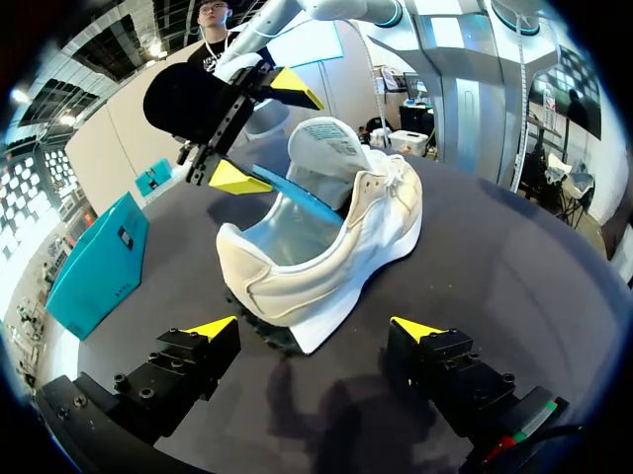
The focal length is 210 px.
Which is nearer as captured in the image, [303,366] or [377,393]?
[377,393]

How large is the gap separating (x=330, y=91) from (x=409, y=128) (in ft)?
3.475

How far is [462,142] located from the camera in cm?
48.6

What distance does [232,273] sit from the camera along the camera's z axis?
0.128 m

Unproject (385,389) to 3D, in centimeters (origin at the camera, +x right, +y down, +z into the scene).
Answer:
(5.7, 12.1, 13.2)

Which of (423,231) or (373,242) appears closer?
(373,242)

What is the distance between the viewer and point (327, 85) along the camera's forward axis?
1.979 meters

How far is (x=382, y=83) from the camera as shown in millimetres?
2236

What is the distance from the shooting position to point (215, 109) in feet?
0.487

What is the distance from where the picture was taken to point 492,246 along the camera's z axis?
197 mm

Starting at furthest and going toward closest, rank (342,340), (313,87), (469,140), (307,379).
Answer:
1. (313,87)
2. (469,140)
3. (342,340)
4. (307,379)

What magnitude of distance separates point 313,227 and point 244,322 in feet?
0.424

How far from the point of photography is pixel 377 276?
0.219 meters

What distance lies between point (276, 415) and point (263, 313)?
0.098m

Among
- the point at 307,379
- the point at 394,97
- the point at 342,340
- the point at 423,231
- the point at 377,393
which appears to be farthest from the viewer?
the point at 394,97

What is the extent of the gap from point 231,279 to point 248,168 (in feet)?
1.794

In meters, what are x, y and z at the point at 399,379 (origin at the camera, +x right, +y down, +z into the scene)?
(0.070, 0.114, 0.135)

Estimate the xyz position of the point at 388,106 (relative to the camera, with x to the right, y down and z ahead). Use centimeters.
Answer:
(101.9, -188.8, 233.4)

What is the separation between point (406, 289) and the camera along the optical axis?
197 mm

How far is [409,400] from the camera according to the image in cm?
11.9

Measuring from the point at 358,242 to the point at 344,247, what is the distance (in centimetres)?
1.4

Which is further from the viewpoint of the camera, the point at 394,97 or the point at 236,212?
the point at 394,97

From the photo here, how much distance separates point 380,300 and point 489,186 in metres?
0.318
